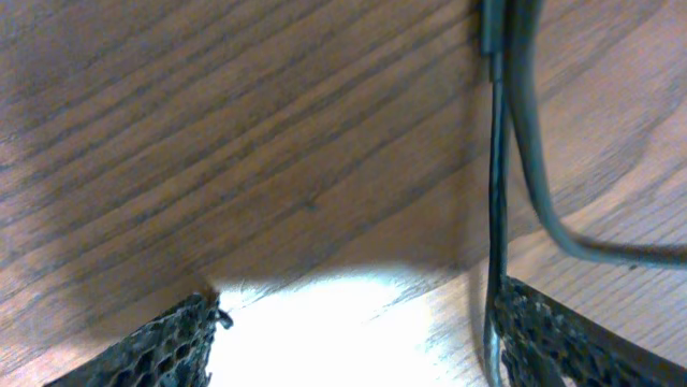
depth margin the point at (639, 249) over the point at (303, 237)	2.2 centimetres
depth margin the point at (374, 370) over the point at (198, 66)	3.0 centimetres
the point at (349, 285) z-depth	10.3 centimetres
